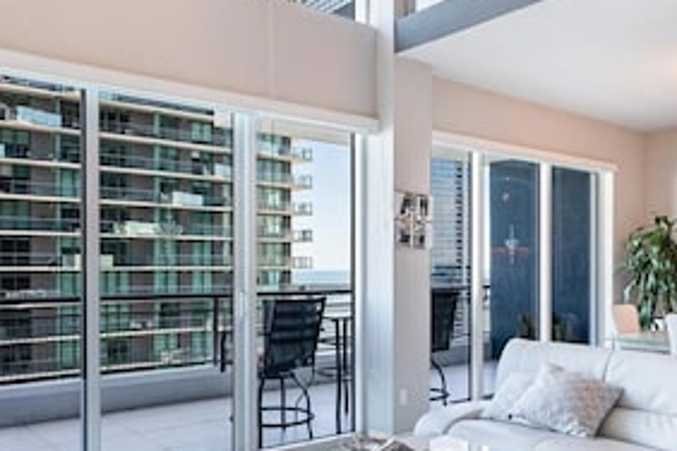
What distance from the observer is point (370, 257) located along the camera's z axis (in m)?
4.96

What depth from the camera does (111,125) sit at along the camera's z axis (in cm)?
391

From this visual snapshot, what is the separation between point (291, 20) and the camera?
15.1 ft

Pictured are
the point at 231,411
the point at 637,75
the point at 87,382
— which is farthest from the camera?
the point at 637,75

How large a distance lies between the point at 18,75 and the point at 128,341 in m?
1.59

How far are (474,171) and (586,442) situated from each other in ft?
10.1

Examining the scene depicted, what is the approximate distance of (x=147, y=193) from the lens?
4.06m

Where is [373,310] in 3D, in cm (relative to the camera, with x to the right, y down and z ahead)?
(25, 65, 488)

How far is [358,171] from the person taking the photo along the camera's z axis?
16.6 ft

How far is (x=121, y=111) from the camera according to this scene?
3.96 meters

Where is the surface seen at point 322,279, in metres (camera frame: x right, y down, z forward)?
(-0.12, 0.41, 4.87)

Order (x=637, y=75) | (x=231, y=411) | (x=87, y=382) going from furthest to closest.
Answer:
(x=637, y=75)
(x=231, y=411)
(x=87, y=382)

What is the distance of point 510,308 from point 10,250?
439 cm

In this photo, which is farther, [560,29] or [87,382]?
[560,29]

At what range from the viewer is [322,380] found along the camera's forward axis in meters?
5.00

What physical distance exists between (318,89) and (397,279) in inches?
57.0

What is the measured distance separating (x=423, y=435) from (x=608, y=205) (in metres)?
4.34

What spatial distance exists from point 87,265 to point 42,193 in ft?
1.58

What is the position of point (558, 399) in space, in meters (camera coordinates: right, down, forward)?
(1.17, 0.94, 3.48)

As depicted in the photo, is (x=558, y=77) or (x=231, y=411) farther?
(x=558, y=77)

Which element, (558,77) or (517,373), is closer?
(517,373)

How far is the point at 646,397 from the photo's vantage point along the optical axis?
11.2 feet

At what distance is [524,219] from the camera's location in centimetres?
640
